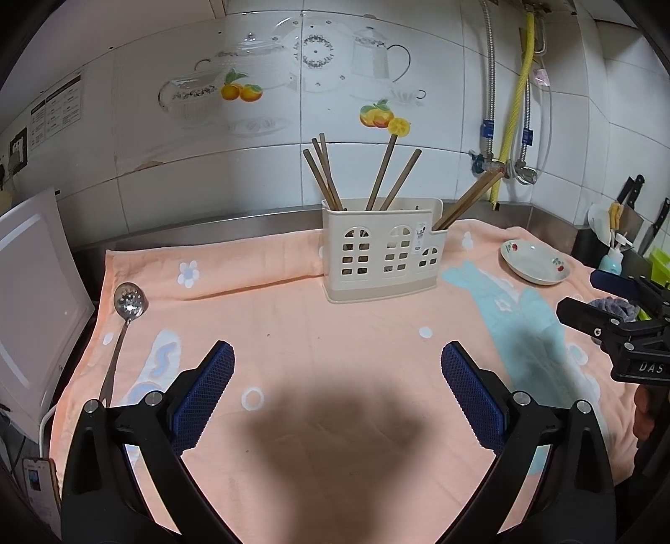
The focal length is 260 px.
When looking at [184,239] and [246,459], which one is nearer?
[246,459]

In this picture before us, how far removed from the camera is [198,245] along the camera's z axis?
1.233ft

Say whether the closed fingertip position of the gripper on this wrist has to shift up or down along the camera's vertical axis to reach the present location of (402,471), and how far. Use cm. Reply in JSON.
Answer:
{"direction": "down", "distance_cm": 14.3}

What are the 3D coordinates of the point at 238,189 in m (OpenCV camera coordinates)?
(-0.160, -0.133, 0.384)

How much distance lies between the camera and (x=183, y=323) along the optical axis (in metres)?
0.332

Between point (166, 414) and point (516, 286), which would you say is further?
point (516, 286)

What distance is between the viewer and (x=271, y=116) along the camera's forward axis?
1.120 feet

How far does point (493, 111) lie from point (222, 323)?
24.89 inches

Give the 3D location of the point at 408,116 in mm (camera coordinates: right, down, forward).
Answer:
(129, -280, 396)

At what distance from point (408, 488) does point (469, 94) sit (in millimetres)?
639

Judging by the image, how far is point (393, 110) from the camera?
38.5cm

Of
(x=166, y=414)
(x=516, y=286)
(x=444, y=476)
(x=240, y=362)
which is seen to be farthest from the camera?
(x=516, y=286)

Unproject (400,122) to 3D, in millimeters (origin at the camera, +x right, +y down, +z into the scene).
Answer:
(113, -265, 399)

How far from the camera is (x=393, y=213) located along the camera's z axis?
0.327 metres

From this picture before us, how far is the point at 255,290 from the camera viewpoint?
40.8 cm

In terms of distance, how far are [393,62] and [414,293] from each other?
0.409 meters

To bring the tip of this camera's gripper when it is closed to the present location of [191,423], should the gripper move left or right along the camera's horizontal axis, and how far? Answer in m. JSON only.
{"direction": "left", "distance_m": 0.049}

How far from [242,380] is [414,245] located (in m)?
0.292

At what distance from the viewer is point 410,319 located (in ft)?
1.164

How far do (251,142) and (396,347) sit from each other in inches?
14.42

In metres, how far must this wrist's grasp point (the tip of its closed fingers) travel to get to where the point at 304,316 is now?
0.234

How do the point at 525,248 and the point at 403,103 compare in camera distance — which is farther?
the point at 525,248

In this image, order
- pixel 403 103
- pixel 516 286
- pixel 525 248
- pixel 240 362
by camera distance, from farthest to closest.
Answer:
1. pixel 525 248
2. pixel 516 286
3. pixel 403 103
4. pixel 240 362

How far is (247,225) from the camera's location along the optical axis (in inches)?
15.43

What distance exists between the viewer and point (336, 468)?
178 millimetres

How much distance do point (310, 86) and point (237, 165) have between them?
0.569 feet

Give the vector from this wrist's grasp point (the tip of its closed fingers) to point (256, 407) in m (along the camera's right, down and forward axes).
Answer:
(-0.084, 0.106, 0.100)
